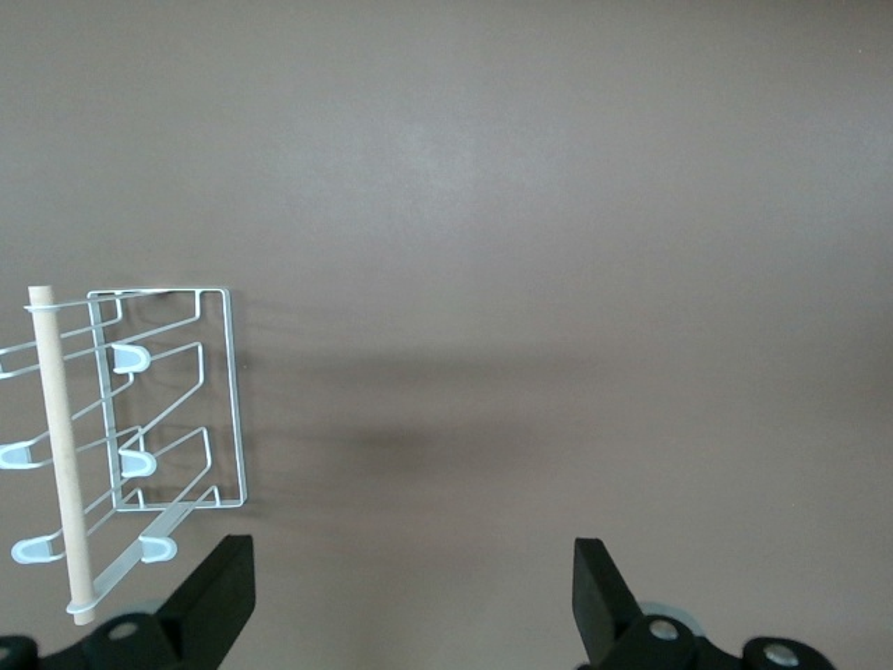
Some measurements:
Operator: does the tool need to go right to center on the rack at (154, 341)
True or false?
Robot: False
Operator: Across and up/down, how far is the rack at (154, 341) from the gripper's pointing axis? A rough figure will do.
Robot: The gripper should go 0.27m to the left and 0.03m up.
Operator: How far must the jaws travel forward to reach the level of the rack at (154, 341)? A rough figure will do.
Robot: Something like 0.34m.
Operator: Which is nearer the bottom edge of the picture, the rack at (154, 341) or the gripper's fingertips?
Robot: The gripper's fingertips are closer to the bottom edge than the rack at (154, 341).
